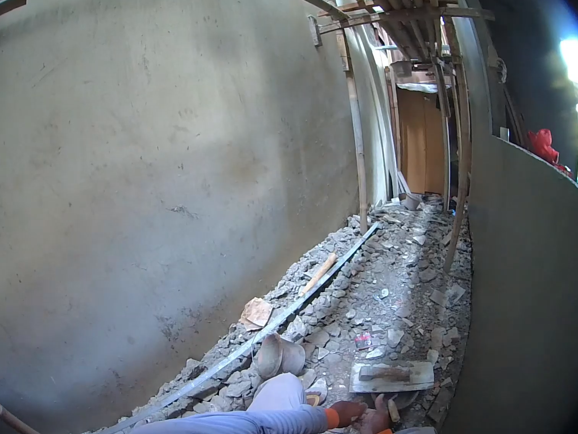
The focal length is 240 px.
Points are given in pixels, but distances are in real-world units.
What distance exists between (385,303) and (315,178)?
0.992 metres

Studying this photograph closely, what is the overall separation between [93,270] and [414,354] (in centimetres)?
158.2

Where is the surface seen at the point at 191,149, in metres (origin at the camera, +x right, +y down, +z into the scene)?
(-0.403, -0.288, 0.893)

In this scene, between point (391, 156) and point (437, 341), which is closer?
point (437, 341)

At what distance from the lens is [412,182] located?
12.426 feet

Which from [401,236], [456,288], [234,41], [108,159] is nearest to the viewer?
[108,159]

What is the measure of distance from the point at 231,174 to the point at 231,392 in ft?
3.510

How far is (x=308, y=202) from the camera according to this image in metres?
1.659

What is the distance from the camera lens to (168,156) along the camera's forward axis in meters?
0.815

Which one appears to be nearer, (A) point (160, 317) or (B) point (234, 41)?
(A) point (160, 317)

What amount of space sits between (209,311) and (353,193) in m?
1.646

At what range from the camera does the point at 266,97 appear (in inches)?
46.70

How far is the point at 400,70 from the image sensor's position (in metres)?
2.070

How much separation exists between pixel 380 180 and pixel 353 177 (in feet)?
3.496

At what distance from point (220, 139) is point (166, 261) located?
0.591 metres

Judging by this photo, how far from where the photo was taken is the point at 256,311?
1.252 m

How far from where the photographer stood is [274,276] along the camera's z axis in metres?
1.463

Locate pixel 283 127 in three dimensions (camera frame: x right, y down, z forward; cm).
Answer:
(-2.3, -53.2, 132.4)

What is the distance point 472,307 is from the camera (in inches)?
46.67

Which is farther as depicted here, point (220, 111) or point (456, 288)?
point (456, 288)

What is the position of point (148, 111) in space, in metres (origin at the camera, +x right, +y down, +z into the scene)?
(-0.530, -0.412, 0.716)

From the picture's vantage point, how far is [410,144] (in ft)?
11.575

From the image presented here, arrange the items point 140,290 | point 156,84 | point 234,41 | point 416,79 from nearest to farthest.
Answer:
point 156,84 → point 140,290 → point 234,41 → point 416,79
